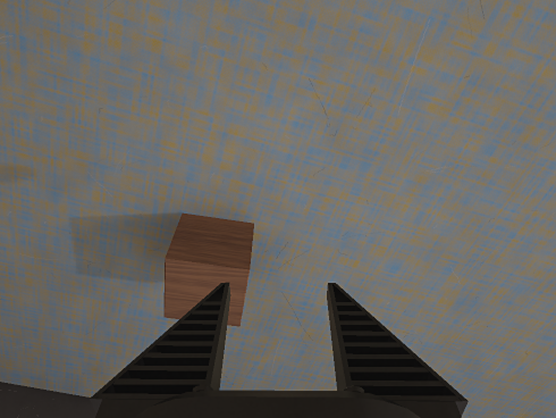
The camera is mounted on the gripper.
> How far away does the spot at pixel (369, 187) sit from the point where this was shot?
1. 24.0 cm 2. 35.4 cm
1.
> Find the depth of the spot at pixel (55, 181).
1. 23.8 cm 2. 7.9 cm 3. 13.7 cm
1.
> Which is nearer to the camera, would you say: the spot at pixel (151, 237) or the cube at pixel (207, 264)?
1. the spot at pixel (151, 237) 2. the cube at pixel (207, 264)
2.
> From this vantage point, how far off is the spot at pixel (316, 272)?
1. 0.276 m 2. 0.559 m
1.
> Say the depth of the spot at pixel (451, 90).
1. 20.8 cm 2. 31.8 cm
1.
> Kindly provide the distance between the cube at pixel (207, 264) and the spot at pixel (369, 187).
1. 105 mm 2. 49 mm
1.
